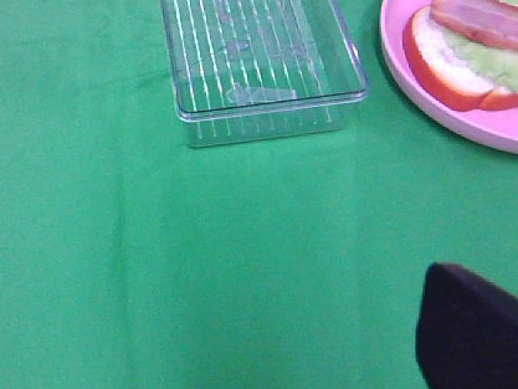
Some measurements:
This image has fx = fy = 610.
1. Please report the left/right offset of the bacon strip seen at (x=491, y=21) from the gripper. Report lengths in cm. Tell me briefly.
It comes to 25 cm to the right.
2. gripper pushed 70 cm where it points... still short of the bacon strip seen at (x=491, y=21)?
no
